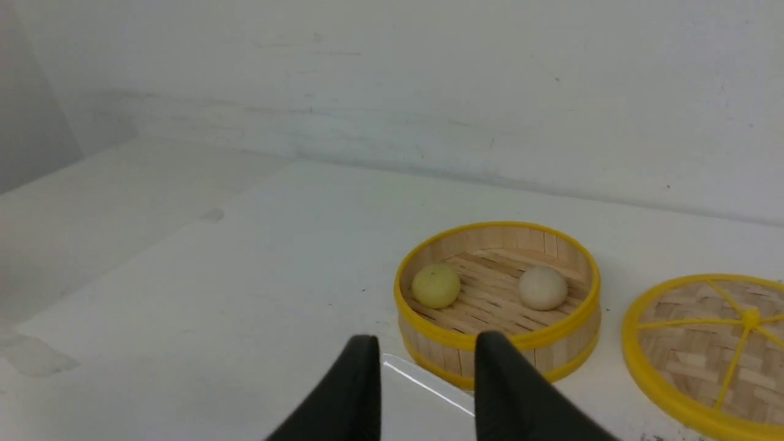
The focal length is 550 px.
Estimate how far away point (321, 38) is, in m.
0.986
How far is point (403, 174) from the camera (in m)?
1.033
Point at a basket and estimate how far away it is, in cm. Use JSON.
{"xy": [491, 250], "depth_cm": 70.7}
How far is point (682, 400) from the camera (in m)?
0.484
